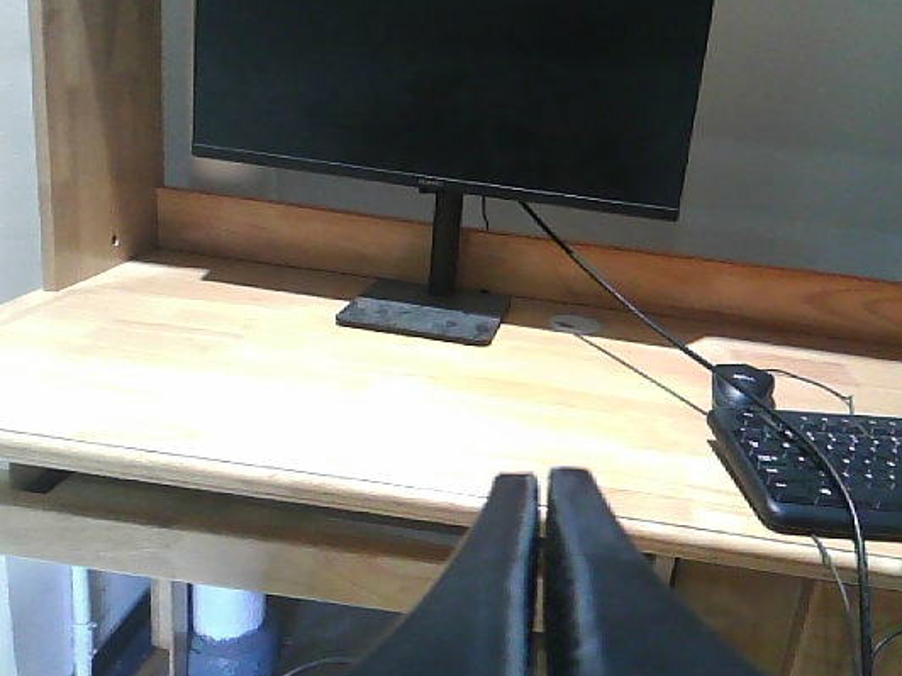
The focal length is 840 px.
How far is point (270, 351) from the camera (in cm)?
82.0
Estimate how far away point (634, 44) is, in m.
0.872
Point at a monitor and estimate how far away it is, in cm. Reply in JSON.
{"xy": [450, 61], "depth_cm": 88.8}
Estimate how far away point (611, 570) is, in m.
0.088
